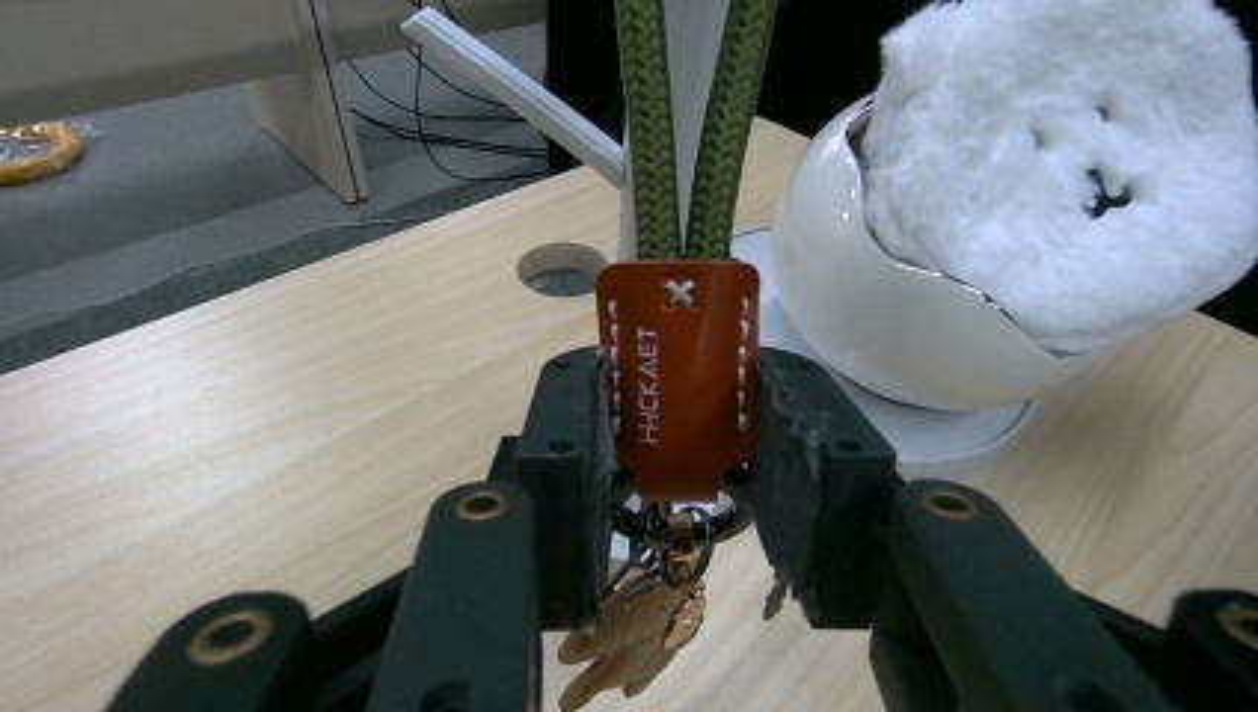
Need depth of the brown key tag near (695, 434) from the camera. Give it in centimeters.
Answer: It's roughly 9.1 cm from the lens.
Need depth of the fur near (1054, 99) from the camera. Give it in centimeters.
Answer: It's roughly 21.1 cm from the lens.
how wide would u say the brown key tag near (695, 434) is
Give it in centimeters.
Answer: About 2.1 cm across.
